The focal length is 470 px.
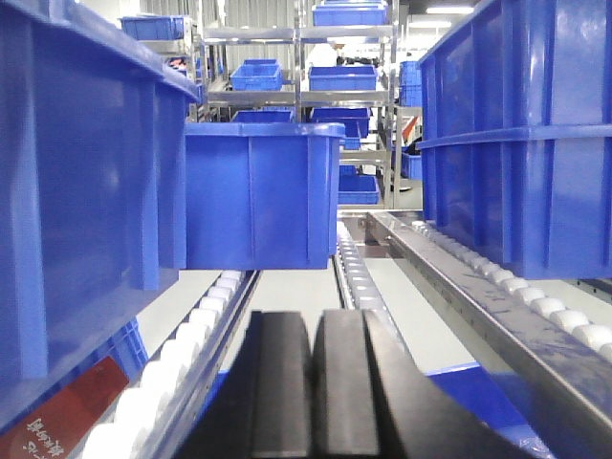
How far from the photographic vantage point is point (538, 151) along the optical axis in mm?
509

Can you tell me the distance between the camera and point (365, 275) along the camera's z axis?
21.51 inches

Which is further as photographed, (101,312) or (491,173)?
(491,173)

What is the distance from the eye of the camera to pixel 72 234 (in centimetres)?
24.3

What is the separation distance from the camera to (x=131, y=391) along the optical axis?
26.5 cm

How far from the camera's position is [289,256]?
1.842ft

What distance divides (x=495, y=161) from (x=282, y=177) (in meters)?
0.261

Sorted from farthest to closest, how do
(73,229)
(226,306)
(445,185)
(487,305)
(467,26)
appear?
(445,185) > (467,26) > (226,306) > (487,305) > (73,229)

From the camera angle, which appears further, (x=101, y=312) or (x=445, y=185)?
(x=445, y=185)

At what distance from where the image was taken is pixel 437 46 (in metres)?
0.774

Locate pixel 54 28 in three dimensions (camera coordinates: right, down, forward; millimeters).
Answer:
(-109, -81, 207)

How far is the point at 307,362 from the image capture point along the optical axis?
0.092 meters

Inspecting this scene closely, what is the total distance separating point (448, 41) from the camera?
2.398 ft

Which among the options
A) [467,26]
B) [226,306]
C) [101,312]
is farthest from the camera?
[467,26]

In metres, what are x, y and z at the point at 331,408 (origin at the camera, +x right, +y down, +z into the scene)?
(0.004, 0.032, 0.078)

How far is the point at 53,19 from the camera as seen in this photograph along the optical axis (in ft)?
0.648

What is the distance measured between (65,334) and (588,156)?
51.8 centimetres

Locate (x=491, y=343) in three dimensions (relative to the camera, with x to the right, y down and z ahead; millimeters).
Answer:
(128, 89, 325)

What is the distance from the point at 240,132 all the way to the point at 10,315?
13.75 inches

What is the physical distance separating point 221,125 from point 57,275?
0.323 metres

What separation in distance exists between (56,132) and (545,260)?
497 millimetres

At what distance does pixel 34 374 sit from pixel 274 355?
0.586ft

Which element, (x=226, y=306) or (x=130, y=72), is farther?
(x=226, y=306)
